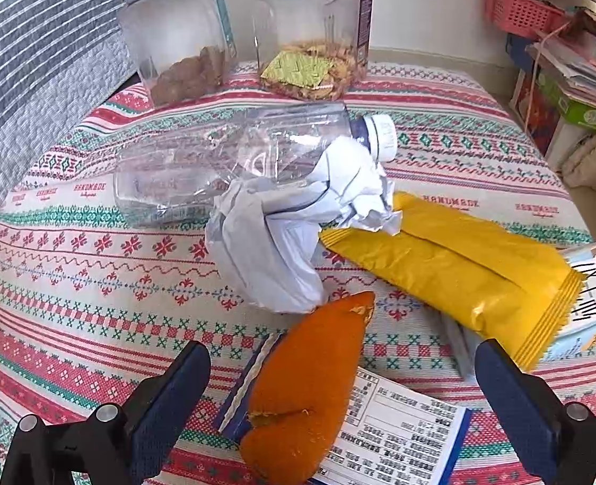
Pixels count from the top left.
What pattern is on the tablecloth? It has colourful bands of stripes, snowflake-like motifs and small printed words.
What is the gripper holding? Nothing, it's open.
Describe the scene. Assorted litter lies on a patterned cloth, including an empty clear bottle, crumpled paper, a yellow packet, a piece of orange peel and a printed wrapper. Two clear containers with food inside stand at the back. Gripper fingers show at the lower left and right.
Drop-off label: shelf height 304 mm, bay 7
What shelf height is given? 304 mm
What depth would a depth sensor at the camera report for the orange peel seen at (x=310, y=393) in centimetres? ~11.0 cm
